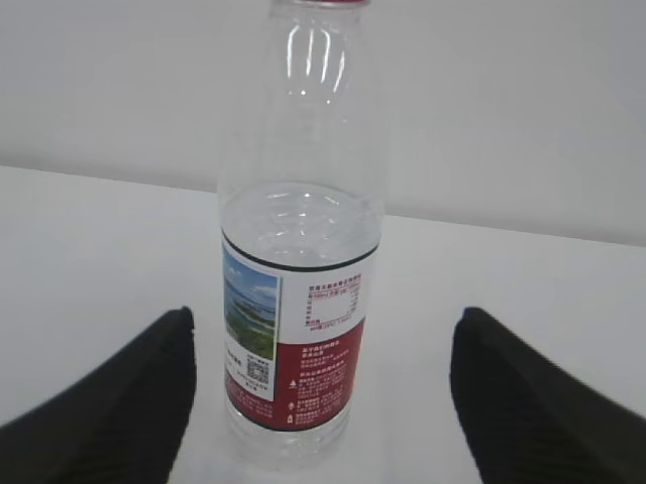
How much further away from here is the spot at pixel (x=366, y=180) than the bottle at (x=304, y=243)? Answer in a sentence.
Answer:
The front-to-back separation from the bottle at (x=304, y=243) back to the spot at pixel (x=366, y=180) is 276 millimetres.
